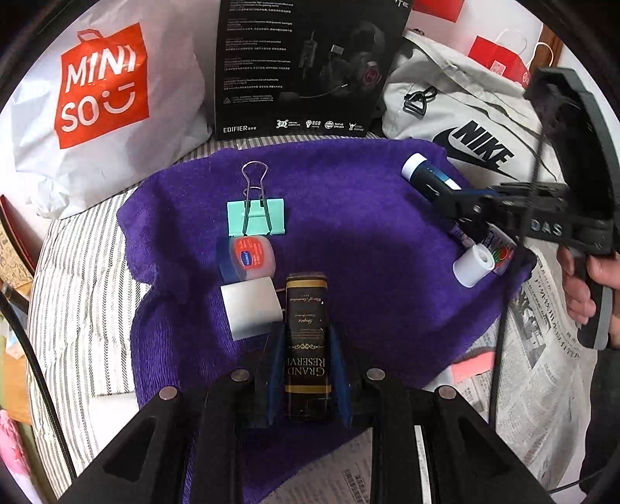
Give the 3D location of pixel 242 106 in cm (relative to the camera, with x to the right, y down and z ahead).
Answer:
(-7.1, -18.1, 21.2)

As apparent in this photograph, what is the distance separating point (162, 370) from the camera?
0.279 ft

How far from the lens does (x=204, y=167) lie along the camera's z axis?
165mm

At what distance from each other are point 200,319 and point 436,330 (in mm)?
161

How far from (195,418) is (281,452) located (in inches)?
2.63

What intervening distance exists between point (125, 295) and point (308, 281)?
13.3cm

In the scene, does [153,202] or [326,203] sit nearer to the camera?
[153,202]

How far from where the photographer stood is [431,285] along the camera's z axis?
6.89 inches

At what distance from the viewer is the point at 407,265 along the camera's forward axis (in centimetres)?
18.1

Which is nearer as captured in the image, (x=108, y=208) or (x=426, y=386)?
(x=426, y=386)

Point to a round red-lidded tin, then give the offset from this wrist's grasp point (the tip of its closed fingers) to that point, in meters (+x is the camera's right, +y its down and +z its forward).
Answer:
(248, 258), offset (-0.034, -0.041, 0.008)

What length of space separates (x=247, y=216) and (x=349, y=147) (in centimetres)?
13.2

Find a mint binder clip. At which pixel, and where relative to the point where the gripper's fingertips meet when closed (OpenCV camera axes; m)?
[257, 217], offset (-0.035, -0.072, 0.034)

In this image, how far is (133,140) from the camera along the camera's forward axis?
0.445 feet

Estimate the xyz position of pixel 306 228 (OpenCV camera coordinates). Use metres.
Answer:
(0.000, -0.031, 0.183)

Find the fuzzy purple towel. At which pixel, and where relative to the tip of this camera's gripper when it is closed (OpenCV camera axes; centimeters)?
(349, 217), offset (3.7, -7.9, 6.7)

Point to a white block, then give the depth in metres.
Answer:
[252,306], 0.118 metres

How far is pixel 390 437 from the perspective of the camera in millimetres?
48

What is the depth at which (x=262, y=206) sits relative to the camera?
16.3 centimetres

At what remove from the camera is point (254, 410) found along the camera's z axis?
0.063m
